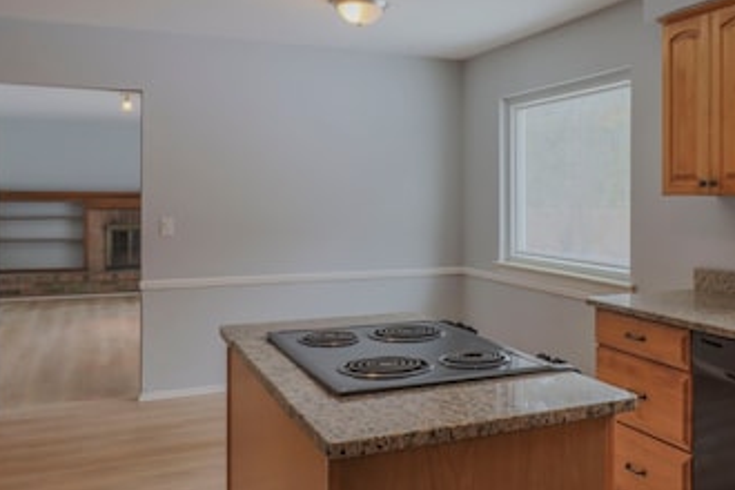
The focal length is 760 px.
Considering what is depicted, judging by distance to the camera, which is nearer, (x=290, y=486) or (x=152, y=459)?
(x=290, y=486)

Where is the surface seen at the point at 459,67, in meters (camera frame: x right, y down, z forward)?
(0.71, -1.36, 5.71)

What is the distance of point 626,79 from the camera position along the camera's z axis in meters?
3.97

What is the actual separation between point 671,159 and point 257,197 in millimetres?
3037

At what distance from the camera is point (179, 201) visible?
521 centimetres

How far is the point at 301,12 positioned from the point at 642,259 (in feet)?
7.76

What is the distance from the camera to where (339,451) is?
1409 millimetres

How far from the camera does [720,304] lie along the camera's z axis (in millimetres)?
2891

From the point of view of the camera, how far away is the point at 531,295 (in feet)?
16.0

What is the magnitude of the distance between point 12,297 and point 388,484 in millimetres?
9725

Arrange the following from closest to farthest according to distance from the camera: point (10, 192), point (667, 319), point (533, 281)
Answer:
1. point (667, 319)
2. point (533, 281)
3. point (10, 192)

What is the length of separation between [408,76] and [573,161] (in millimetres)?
1555

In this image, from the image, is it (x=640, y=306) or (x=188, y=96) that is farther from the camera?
(x=188, y=96)

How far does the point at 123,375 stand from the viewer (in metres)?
5.96

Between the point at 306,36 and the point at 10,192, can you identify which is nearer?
the point at 306,36

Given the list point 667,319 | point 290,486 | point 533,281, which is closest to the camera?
point 290,486

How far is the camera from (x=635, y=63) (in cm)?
378

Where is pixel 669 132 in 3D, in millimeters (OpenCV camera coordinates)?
(1301, -485, 3093)

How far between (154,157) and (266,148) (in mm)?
699

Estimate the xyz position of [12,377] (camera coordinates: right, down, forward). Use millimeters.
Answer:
(-2495, 931, 6013)

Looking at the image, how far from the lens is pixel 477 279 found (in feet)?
18.4

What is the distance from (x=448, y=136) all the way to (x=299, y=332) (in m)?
3.55

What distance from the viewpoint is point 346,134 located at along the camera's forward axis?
216 inches
